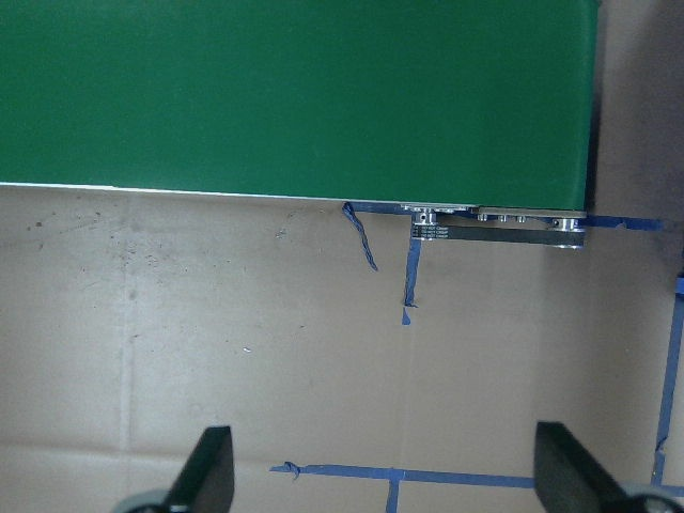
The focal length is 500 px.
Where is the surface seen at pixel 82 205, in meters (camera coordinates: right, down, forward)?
(-0.226, -0.045, 0.429)

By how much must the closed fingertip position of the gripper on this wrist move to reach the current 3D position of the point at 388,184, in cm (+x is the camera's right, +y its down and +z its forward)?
(2.0, -11.1, 19.8)

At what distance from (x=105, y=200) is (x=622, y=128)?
44.7cm

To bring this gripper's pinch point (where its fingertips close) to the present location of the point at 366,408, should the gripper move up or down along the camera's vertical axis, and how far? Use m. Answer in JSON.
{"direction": "down", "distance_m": 0.077}

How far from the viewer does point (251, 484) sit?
0.449 metres

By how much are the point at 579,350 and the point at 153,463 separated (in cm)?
39.4

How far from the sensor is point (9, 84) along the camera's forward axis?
0.363 meters

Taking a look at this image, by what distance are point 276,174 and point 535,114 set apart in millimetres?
191

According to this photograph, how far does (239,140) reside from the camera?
358 millimetres

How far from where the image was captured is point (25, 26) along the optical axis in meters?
0.357

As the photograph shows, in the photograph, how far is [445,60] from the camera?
1.155 ft

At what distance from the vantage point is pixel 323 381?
1.447ft

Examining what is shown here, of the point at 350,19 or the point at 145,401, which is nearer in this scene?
the point at 350,19

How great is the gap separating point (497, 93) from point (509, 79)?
0.50 inches

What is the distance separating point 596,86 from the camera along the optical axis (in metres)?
0.416

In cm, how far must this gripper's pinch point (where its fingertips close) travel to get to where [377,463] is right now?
31.4

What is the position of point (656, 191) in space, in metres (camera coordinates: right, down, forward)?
(0.269, -0.057, 0.424)

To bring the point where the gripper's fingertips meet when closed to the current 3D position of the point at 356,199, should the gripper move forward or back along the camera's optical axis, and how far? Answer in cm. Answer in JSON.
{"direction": "forward", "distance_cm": 19.8}

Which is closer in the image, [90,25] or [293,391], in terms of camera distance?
[90,25]

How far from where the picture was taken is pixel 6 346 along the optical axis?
1.443 feet

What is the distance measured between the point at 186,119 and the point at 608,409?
43.0 cm

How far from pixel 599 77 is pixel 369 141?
0.215m

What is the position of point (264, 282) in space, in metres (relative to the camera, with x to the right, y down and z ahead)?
(-0.069, 0.021, 0.435)

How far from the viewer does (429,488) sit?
447mm

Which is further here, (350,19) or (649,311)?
(649,311)
